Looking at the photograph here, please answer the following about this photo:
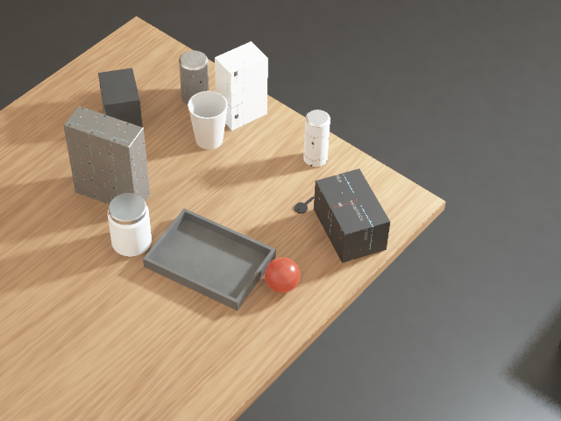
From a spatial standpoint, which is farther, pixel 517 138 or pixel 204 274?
pixel 517 138

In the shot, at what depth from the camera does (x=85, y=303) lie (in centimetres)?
231.7

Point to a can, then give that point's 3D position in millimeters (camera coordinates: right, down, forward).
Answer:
[193,74], at (-197, -306, 2607)

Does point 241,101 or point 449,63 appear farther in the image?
point 449,63

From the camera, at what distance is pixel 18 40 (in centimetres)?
420.5

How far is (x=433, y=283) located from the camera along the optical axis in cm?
352.1

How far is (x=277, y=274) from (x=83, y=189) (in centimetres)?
49.1

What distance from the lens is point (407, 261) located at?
140.74 inches

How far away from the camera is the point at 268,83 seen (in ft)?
13.39

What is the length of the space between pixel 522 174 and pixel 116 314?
1.92 metres

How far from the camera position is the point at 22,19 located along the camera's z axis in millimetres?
4282

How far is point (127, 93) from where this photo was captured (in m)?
2.57

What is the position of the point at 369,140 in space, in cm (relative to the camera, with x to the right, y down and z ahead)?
(30.2, -23.6, 391.0)

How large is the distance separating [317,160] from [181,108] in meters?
0.36

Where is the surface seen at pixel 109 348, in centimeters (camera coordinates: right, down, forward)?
(-33.4, 26.9, 224.9)

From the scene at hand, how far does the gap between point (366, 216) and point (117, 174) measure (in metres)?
0.52

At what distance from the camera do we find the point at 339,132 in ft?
12.90

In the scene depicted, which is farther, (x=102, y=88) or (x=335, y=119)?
(x=335, y=119)
